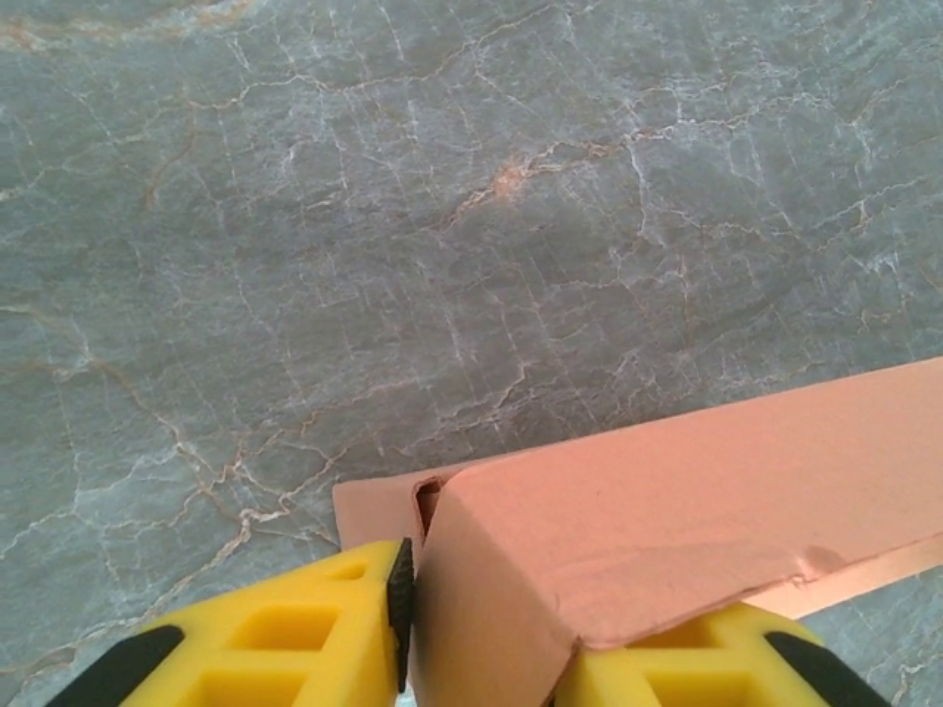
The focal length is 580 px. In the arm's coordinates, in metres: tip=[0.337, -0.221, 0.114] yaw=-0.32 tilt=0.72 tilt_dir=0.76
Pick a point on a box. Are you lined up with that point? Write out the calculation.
Box: pixel (665, 508)
Spot straight below the gripper: (471, 569)
Error right in the picture ≈ 0.022 m
Error up in the picture ≈ 0.010 m
Picture right, in the arm's axes = (cos(yaw), sin(yaw)) = (cos(-0.32), sin(-0.32)) = (0.949, -0.315)
Picture up, in the arm's axes = (-sin(yaw), cos(yaw)) = (0.315, 0.949)
Move = error right × picture right + error up × picture up = 0.022 × (0.949, -0.315) + 0.010 × (0.315, 0.949) = (0.024, 0.003) m
Goal = tip + move = (0.337, -0.221) + (0.024, 0.003) = (0.361, -0.218) m
Length of the move = √(0.024² + 0.003²) = 0.024 m
Lined up (within 0.02 m)? 0.024 ≥ 0.02, so no
